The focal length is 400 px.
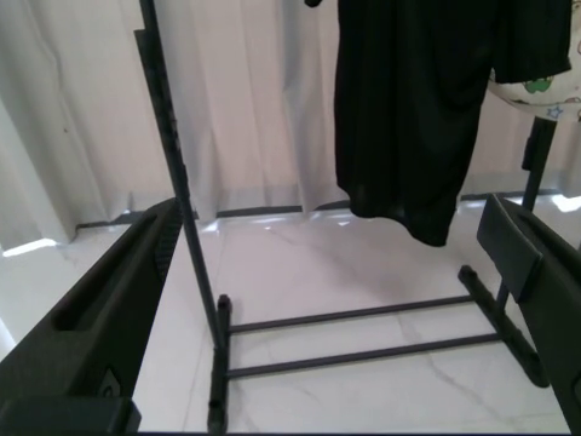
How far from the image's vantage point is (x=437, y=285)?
115.5cm

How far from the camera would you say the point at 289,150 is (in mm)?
1493

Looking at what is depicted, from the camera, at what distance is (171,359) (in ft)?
3.238

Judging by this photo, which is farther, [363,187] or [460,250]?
[460,250]

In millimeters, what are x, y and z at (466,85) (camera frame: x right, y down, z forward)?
(276, -207, 604)

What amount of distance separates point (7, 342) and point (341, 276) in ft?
3.124

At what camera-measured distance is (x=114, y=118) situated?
4.644 ft

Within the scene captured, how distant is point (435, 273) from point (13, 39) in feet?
4.952

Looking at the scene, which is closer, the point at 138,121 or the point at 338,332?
the point at 338,332

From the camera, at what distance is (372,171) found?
30.67 inches

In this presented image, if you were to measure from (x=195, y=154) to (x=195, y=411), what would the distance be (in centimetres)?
88.7

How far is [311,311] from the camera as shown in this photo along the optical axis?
1.100 metres

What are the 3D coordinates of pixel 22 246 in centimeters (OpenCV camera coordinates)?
(-98.8, 10.6, 146.0)

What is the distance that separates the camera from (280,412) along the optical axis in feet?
2.756

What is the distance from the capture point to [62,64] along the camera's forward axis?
4.309 ft

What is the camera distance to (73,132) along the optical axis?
1404 millimetres

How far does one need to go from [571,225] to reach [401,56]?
1.142 m

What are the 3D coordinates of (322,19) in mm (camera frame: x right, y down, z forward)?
(107, -652, 1287)

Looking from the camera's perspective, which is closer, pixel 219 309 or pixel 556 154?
pixel 219 309

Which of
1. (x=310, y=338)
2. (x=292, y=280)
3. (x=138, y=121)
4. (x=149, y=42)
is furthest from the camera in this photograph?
(x=138, y=121)

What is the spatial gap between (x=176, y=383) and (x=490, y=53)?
0.913 meters

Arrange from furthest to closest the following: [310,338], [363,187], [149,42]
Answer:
[310,338] > [363,187] > [149,42]

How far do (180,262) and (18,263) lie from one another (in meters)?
0.578
